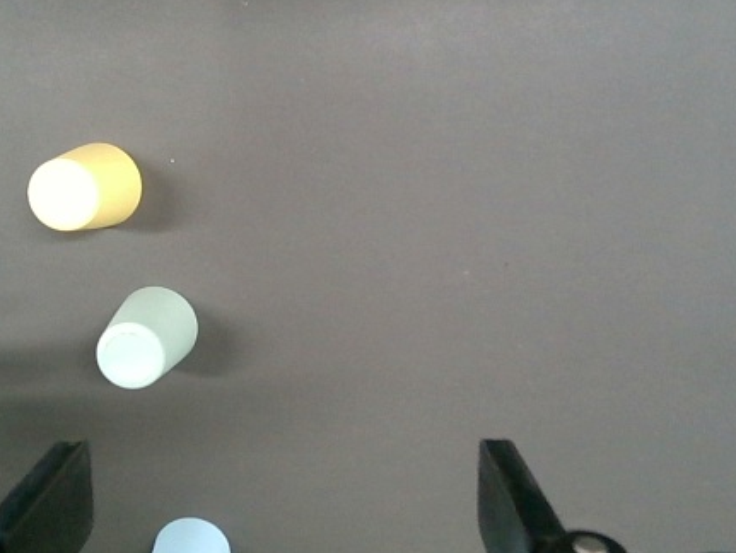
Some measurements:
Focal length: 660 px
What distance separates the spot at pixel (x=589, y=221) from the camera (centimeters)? 61.0 cm
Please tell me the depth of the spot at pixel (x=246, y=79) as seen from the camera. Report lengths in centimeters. 56.2 cm
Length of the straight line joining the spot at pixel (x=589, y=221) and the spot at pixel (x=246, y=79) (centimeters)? 33.2 cm
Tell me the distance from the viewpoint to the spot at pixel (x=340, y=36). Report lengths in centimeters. 55.9 cm
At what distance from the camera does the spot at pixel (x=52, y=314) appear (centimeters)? 60.2 cm
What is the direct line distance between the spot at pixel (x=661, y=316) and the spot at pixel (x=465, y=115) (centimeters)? 26.3 cm
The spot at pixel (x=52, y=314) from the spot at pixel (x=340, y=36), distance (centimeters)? 36.9 cm
